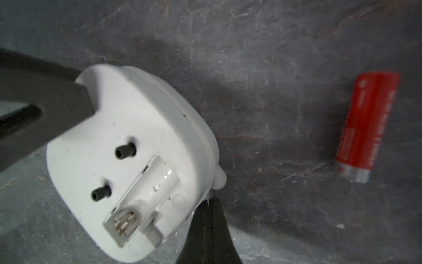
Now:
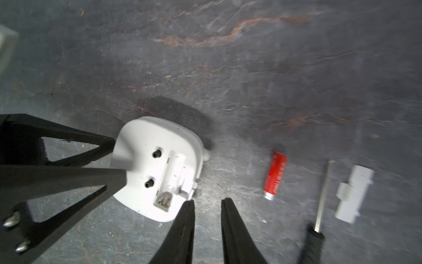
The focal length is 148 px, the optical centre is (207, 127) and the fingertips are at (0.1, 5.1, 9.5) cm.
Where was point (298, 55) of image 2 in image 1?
out of view
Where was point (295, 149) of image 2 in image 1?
[415, 60]
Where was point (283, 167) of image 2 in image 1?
[391, 102]
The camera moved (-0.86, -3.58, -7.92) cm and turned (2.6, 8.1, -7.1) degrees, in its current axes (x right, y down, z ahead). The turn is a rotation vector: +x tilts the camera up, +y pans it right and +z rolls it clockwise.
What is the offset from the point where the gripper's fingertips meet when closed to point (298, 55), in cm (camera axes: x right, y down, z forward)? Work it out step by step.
Match in image 1: out of view, so can't triangulate
Estimated depth ≈ 15.7 cm
Right of the camera ≈ 9.6 cm
Down from the camera ≈ -7.2 cm
Offset = (right, down, depth) - fingertips = (9.6, -7.2, 15.7) - (0.1, 5.1, 9.5) = (9.5, -12.3, 6.2) cm
Is that point where the fingertips would close? no
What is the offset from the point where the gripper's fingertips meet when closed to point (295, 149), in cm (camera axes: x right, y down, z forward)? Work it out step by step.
Match in image 1: (415, 60)
Lens distortion: small
Corrected for the turn = (415, 60) rotated by (-2.6, -8.1, 7.1) degrees = (365, 98)
Parallax in x = 365 - 295 = 70 px
Pixels from centre = 365 - 207 = 158 px
Depth = (focal length · move right - pixels from centre · move ahead) / parallax = (148 · (-0.86) - 158 · (-7.92)) / 70 = (-127.28 - (-1251.36)) / 70 = 1124.08 / 70 = 16.1 cm
Right of the camera ≈ 9.7 cm
Down from the camera ≈ 2.2 cm
Offset = (right, down, depth) - fingertips = (9.7, 2.2, 16.1) - (0.1, 5.1, 9.5) = (9.6, -2.9, 6.6) cm
Is that point where the fingertips would close? no
